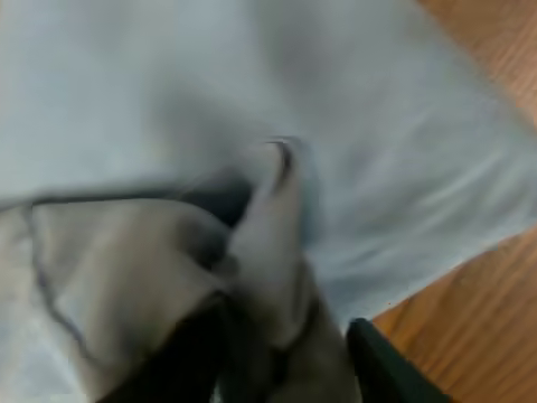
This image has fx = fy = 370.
Relative to the gripper's current aim, how far over and up or down is the T-shirt at column 373, row 147, in cm?
3.1 cm to the right, 3.5 cm up
The T-shirt at column 373, row 147 — how far ahead of the fingertips along the approach axis, in cm?
4.9 cm
